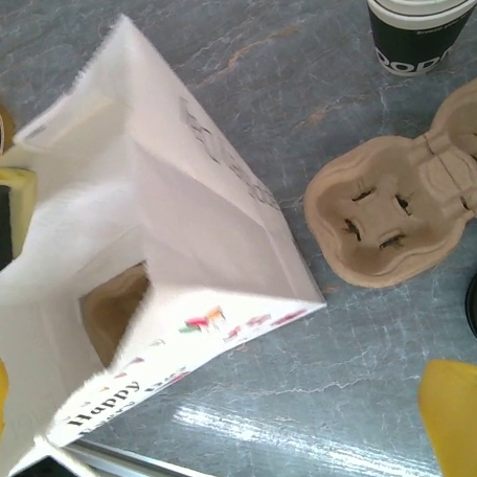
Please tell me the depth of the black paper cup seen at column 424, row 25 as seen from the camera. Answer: I'd estimate 11.1 inches.
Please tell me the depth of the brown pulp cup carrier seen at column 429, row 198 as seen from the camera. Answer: I'd estimate 12.1 inches.
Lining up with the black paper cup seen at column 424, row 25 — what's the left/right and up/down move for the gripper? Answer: 5.8 inches to the right and 2.9 inches up to line up with the black paper cup seen at column 424, row 25.
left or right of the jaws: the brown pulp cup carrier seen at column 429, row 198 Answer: Pretty sure it's right.
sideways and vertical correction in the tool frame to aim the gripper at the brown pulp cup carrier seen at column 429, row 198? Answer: The sideways and vertical offset from the gripper's axis to the brown pulp cup carrier seen at column 429, row 198 is 6.4 inches to the right and 1.7 inches down.
